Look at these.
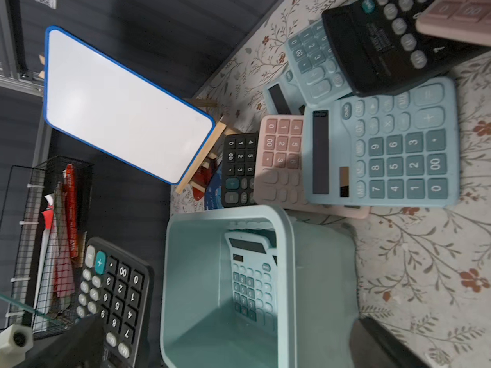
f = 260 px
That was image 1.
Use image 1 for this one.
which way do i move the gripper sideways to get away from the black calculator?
left
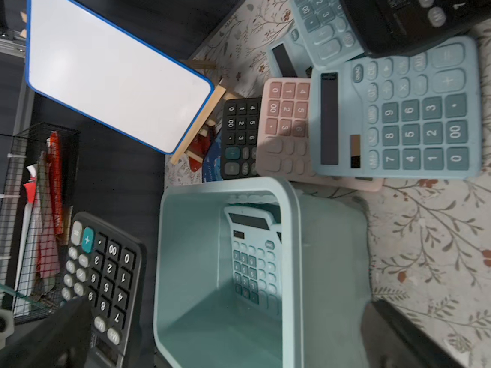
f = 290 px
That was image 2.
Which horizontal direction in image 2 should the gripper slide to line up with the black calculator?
right
